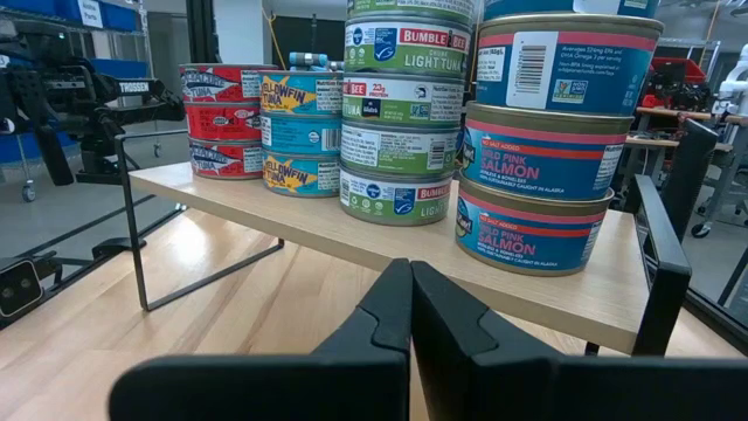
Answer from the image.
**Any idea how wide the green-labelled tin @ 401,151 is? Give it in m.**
Maybe 0.029 m.

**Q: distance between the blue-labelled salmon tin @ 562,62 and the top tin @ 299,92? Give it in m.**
About 0.178 m, straight-line.

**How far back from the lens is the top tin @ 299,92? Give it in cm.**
27.5 cm.

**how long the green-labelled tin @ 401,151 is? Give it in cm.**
I'd put the green-labelled tin @ 401,151 at 7.8 cm.

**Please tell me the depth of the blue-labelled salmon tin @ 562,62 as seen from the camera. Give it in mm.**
165 mm.

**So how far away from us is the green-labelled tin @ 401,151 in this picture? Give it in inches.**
It's about 9.4 in away.

